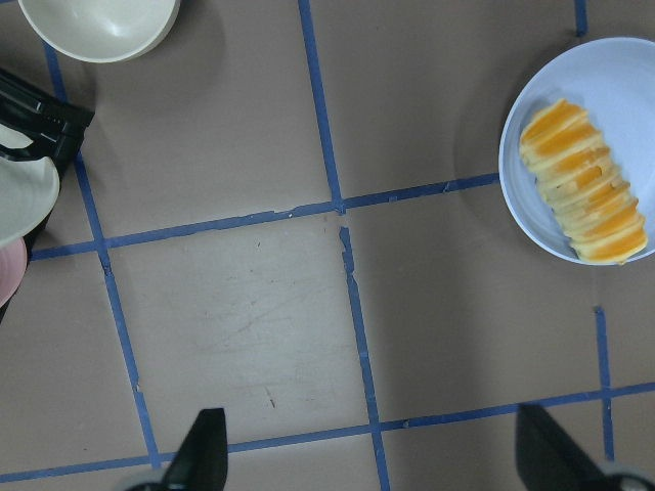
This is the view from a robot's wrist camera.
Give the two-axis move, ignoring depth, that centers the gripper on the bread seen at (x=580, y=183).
19.9 centimeters right, then 8.4 centimeters up
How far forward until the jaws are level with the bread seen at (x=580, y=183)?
Around 25.7 centimeters
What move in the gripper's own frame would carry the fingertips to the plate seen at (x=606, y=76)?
23.6 centimeters right, then 18.2 centimeters up, then 29.4 centimeters forward
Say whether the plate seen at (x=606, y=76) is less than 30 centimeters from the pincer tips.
No
